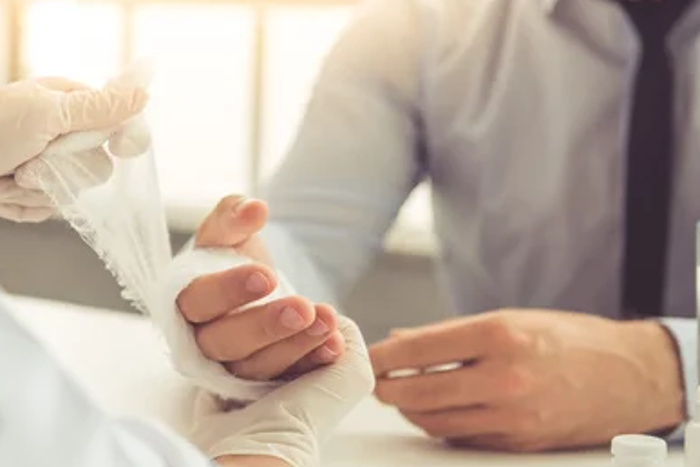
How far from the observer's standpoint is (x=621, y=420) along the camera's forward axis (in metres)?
1.05

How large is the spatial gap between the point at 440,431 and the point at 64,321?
65 cm

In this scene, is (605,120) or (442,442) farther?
(605,120)

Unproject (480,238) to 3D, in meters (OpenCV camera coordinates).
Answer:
(0.17, 0.01, 1.68)

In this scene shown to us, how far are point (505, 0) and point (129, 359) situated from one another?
71 cm

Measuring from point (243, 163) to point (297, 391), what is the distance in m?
1.63

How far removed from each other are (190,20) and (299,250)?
1112 mm

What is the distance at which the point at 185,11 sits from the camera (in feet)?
8.21

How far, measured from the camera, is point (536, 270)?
166 centimetres

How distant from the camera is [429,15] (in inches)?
66.7

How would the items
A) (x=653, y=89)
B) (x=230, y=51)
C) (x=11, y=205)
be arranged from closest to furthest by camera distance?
(x=11, y=205) < (x=653, y=89) < (x=230, y=51)

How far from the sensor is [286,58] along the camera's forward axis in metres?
2.38

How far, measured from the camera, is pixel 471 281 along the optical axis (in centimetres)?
172

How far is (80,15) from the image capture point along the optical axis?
2.60m

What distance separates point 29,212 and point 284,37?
138 centimetres

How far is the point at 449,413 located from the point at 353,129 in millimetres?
660

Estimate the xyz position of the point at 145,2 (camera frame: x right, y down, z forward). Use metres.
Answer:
(-0.39, -0.43, 2.38)

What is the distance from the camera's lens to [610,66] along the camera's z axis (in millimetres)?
1584

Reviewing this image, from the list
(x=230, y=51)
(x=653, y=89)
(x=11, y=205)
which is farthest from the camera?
(x=230, y=51)

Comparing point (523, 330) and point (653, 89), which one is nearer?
point (523, 330)

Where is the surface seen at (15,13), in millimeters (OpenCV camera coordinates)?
(-686, -451, 2584)

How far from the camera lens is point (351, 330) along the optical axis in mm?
904
